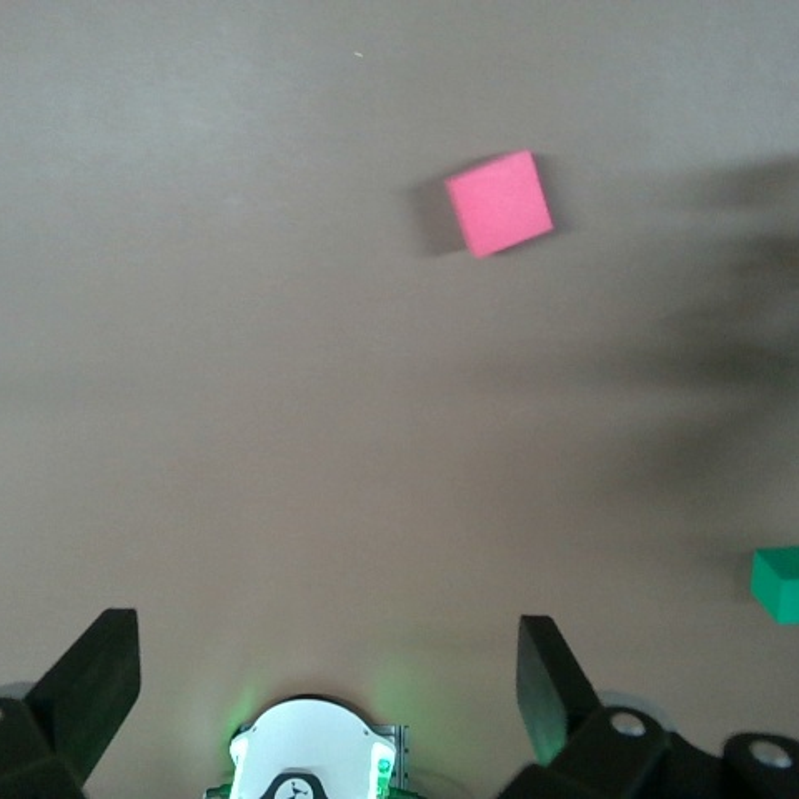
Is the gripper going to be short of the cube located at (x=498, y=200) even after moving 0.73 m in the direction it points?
no

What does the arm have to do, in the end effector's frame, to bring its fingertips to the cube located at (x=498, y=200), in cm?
10.3 cm right / 18.5 cm up / 32.2 cm forward

